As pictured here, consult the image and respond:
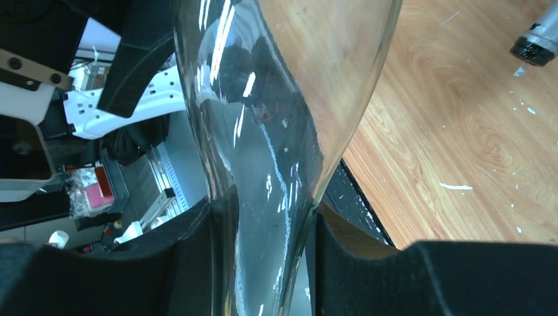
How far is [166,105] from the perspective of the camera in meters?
0.406

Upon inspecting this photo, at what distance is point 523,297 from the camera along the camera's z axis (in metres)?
0.030

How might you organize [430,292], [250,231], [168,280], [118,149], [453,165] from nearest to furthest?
[430,292], [168,280], [250,231], [453,165], [118,149]

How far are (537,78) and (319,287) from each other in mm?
327

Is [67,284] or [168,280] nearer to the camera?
[67,284]

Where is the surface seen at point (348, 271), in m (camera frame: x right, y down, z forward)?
(0.015, 0.024, 0.059)

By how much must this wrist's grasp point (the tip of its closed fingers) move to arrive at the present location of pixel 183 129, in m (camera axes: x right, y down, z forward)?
(-0.237, -0.090, 0.596)

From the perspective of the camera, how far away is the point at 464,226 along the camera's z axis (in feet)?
1.097

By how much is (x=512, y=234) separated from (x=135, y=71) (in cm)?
39.3

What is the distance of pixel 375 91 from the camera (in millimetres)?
389

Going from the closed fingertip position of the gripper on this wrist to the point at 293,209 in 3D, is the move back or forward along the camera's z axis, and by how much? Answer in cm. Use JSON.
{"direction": "back", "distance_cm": 4.5}

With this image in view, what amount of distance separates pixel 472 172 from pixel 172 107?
1.314 ft

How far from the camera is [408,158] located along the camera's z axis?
370 mm

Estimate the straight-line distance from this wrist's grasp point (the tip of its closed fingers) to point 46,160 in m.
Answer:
0.128

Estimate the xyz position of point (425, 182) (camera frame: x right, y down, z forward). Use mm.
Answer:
(190, 34, 359)

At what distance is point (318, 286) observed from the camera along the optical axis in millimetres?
100

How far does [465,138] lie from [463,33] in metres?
0.118

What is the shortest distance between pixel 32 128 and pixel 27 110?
10mm

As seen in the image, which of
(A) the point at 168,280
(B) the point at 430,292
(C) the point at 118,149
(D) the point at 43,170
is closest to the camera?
(B) the point at 430,292

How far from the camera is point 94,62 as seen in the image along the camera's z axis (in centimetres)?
62.2

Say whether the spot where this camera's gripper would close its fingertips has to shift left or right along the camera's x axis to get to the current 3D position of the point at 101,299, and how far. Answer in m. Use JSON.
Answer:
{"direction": "left", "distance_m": 0.026}

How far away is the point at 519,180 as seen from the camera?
296 millimetres

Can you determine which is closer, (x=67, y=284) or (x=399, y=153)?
(x=67, y=284)

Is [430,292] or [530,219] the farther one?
[530,219]

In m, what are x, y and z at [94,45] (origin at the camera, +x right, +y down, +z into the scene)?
(-0.400, -0.243, 0.617)

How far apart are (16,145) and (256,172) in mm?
142

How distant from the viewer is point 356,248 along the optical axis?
6.9 cm
